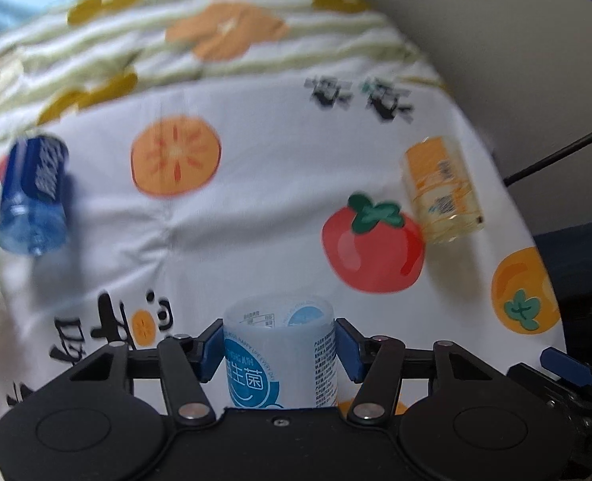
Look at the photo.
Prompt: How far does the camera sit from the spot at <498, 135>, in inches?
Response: 24.6 in

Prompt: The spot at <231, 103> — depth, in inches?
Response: 10.7 in

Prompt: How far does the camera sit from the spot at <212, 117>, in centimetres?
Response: 26.3 cm

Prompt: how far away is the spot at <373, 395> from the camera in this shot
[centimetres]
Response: 6.5 cm

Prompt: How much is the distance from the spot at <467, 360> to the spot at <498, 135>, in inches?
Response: 31.5 in

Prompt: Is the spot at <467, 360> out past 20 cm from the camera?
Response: nope

